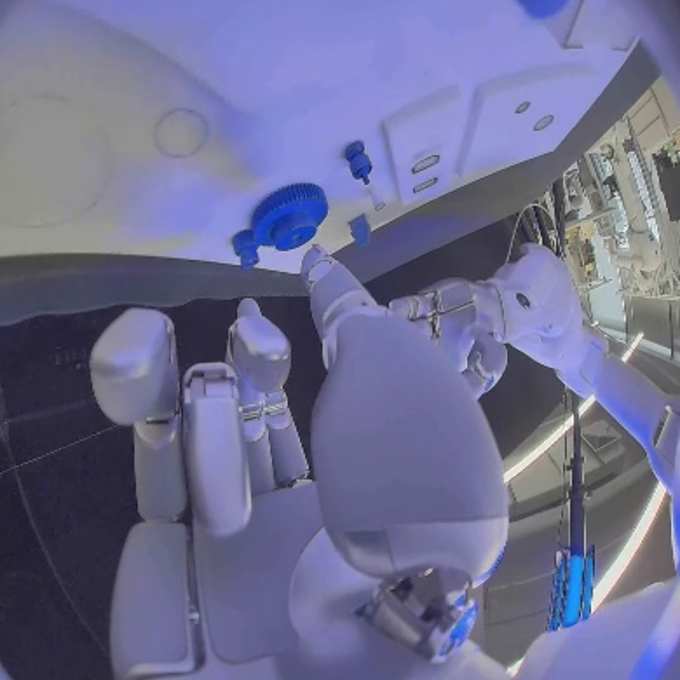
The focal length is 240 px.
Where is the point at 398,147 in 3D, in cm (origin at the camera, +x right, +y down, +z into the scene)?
(4.0, -10.0, 13.3)

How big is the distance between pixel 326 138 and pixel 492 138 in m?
0.144

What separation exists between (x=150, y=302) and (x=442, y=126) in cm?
28.3

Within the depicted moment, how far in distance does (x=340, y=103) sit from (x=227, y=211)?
0.089 metres

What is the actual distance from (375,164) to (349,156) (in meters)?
0.033

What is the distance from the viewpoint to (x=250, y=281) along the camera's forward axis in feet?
0.944

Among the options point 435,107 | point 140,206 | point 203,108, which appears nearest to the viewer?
point 203,108

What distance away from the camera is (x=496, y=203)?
36.1 centimetres

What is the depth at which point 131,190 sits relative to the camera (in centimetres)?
7.5

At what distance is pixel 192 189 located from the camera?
0.328 feet

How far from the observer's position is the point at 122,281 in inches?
5.35

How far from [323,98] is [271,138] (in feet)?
0.099

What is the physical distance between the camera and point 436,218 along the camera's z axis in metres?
0.342

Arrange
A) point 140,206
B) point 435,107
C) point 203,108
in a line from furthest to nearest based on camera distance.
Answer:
point 435,107 > point 140,206 > point 203,108

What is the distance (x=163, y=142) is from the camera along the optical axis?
0.066 m

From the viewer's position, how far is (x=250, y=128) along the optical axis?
0.282ft

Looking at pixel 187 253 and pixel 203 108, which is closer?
pixel 203 108

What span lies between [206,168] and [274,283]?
9.67 inches

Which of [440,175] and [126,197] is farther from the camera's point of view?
[440,175]

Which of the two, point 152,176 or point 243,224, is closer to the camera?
point 152,176

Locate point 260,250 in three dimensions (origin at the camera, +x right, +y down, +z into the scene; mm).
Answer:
(-76, -71, 214)

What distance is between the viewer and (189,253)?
6.05 inches

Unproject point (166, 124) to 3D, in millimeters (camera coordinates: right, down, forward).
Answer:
(-65, -69, 61)
